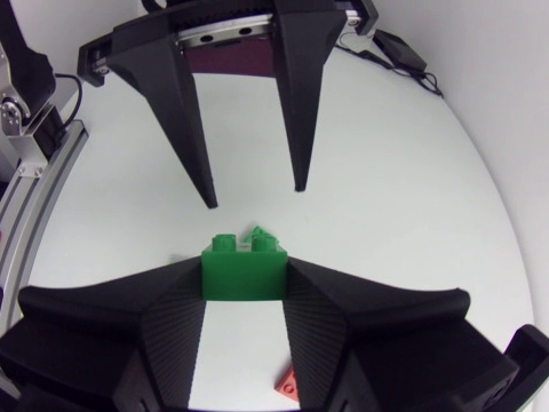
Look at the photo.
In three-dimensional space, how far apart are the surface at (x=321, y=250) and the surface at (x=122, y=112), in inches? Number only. 15.3
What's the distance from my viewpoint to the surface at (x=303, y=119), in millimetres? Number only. 101
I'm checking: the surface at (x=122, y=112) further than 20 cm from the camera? Yes
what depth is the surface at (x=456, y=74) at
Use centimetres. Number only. 58.6
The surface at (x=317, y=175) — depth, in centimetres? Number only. 36.9
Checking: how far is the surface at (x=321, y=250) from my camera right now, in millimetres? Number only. 307
